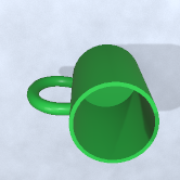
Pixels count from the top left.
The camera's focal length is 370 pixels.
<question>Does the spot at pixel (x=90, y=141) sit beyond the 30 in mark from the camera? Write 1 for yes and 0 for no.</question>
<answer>0</answer>
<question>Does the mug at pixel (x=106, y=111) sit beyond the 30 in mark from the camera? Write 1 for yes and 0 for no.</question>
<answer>0</answer>
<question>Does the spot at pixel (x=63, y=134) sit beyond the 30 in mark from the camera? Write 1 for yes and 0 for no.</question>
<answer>0</answer>
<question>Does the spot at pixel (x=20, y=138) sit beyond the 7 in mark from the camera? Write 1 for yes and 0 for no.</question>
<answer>1</answer>
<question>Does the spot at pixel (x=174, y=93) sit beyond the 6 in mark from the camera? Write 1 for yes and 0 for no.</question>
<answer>1</answer>
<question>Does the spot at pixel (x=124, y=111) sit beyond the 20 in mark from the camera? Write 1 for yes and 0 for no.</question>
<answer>0</answer>
